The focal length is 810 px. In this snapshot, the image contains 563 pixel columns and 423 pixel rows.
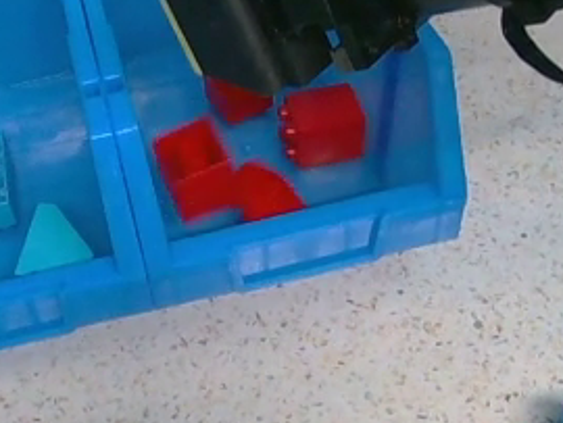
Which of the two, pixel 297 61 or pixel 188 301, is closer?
pixel 297 61

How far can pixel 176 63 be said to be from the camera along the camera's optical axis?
543mm

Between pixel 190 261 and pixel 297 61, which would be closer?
pixel 297 61

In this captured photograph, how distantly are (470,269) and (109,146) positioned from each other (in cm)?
19.9

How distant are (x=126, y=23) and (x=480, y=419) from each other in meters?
0.320

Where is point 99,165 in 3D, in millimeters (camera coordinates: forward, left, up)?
(350, 80, 20)

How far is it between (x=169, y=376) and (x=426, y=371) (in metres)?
0.121

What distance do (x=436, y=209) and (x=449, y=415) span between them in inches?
3.67

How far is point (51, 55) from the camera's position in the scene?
52.3 centimetres

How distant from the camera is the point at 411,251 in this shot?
17.56 inches

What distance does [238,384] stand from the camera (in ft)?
1.288

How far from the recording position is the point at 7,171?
0.454 m

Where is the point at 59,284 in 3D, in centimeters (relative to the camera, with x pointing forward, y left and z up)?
(36.4, 10.2, -3.4)

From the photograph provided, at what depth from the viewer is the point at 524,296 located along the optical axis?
42.6 cm

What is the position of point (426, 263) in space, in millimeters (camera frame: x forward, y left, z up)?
(440, -73, -27)

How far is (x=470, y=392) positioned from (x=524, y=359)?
0.032 meters

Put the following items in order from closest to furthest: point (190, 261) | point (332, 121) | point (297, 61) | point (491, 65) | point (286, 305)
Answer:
point (297, 61), point (190, 261), point (286, 305), point (332, 121), point (491, 65)

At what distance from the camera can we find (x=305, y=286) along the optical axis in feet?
1.413

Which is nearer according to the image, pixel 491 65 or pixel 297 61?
pixel 297 61

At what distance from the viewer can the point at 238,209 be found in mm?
457

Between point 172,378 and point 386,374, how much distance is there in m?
0.101

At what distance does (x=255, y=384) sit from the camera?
0.393 metres

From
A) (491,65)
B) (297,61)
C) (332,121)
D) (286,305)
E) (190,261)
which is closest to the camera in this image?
(297,61)
